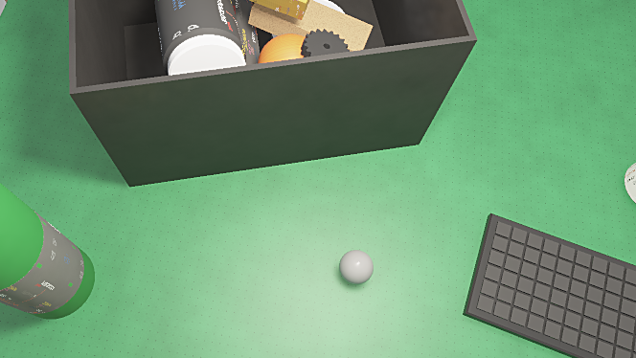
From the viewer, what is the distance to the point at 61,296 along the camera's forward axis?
21.32 inches

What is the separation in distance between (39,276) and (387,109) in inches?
15.66

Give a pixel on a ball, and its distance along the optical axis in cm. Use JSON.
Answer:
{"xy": [356, 267], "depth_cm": 60.4}

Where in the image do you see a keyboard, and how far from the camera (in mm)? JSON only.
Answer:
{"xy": [591, 308], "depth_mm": 631}

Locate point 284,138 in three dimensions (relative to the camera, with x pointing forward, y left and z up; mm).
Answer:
(622, 39, 48)

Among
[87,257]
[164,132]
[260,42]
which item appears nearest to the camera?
[164,132]

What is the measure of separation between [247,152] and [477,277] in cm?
30.6

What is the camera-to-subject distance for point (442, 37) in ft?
1.897

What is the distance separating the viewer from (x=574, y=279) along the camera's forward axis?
2.121 ft

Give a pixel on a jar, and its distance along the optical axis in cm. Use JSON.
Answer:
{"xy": [196, 27], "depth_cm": 53.1}

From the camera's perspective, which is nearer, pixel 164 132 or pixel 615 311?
pixel 164 132

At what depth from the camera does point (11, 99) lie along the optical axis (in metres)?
0.696

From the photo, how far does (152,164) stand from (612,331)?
0.553m

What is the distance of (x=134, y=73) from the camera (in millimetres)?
723

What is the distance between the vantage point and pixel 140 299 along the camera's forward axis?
0.608 meters

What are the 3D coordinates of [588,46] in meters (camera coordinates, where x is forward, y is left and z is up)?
(0.802, -0.390, 0.192)

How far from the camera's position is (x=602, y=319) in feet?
2.059

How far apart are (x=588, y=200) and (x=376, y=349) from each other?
33.5cm

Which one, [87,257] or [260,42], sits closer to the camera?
[87,257]

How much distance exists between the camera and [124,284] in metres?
0.613
